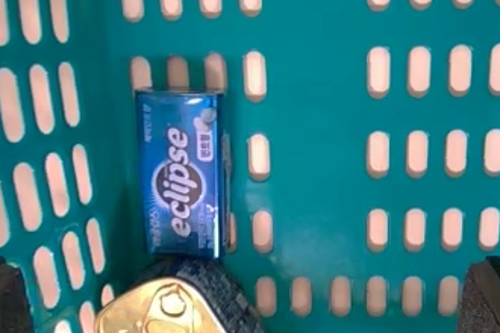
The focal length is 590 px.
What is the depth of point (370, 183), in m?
0.282
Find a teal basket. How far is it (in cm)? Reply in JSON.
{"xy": [470, 64], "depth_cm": 26.2}
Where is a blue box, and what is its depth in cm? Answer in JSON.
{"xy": [184, 147], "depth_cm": 26.0}
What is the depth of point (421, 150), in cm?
27.5
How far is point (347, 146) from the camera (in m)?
0.277
